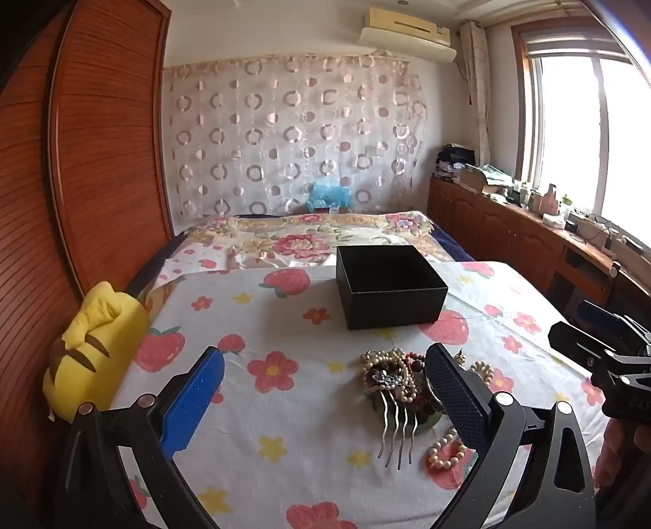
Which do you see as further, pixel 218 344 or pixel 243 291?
pixel 243 291

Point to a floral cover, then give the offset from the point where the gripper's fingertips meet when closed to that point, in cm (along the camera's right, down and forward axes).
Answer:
(309, 236), offset (-7.9, -24.5, 115.9)

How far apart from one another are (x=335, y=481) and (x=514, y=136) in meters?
2.335

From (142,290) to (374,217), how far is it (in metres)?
1.302

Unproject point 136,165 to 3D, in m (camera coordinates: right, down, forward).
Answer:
(-0.826, -0.490, 0.780)

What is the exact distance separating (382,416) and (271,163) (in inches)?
81.79

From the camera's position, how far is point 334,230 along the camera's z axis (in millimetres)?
1350

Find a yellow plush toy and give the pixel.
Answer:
(92,350)

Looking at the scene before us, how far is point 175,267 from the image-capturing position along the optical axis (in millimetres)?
826

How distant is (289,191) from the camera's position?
206.1 cm

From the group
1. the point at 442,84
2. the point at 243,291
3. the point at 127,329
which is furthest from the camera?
the point at 442,84

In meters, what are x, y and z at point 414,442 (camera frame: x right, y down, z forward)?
(0.079, 0.147, 0.177)

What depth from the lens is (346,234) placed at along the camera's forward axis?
1.299 metres

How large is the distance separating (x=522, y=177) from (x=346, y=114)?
1.544 meters

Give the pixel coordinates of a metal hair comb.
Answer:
(397, 427)

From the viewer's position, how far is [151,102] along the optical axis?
2.504 ft

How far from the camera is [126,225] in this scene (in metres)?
0.762

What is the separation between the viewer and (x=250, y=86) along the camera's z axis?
1534 mm

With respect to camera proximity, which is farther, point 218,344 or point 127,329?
point 127,329

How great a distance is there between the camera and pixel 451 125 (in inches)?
72.88

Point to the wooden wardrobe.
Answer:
(81,163)
